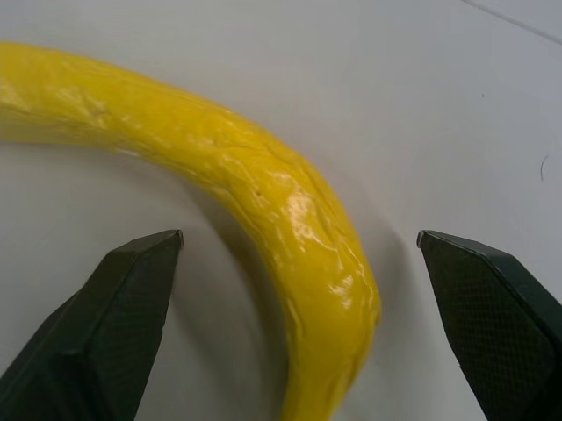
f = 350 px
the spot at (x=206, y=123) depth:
79 mm
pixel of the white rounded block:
no white rounded block in this image
